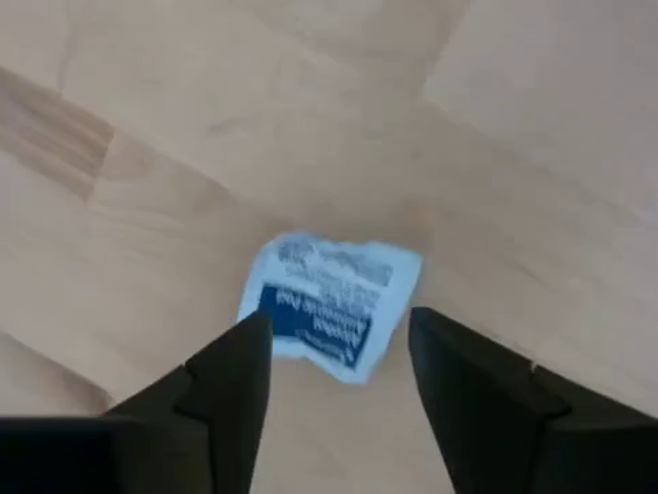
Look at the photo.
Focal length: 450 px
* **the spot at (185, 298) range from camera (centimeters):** 14.9
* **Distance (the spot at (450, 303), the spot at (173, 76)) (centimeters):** 10.6
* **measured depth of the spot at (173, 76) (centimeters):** 12.6
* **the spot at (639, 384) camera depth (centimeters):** 13.8
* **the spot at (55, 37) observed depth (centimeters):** 12.6
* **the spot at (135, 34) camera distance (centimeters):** 12.3
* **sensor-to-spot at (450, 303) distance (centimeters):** 13.8
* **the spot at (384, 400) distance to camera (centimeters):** 15.2
